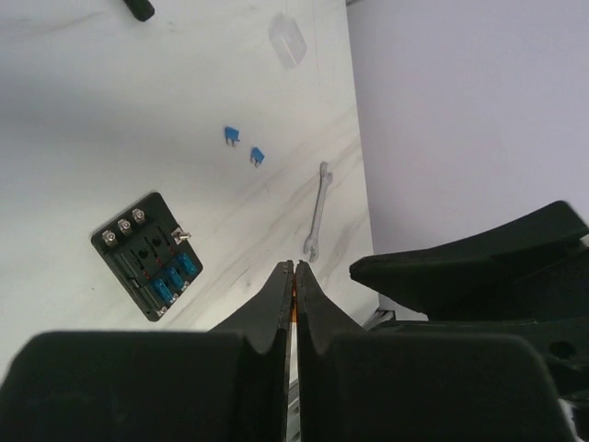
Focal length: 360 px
nearest pick (the point at x=396, y=159, the point at x=224, y=188) = point at x=224, y=188
distance from camera to the fuse box (m) = 0.273
distance camera to the point at x=479, y=205 (m) = 0.685
